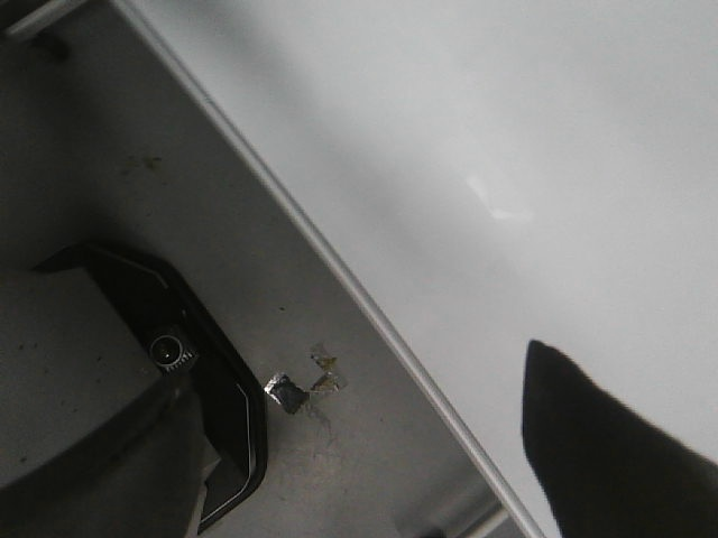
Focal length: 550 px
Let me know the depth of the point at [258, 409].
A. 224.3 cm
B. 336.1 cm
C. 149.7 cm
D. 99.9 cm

D.

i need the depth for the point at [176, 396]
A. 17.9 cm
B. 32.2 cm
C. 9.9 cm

C.

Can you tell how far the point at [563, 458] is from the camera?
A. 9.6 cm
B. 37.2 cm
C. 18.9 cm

A.

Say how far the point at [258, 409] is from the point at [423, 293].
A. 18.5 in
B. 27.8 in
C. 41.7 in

B.

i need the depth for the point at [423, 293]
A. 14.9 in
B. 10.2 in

A.

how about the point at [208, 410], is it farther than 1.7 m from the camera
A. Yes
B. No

B.

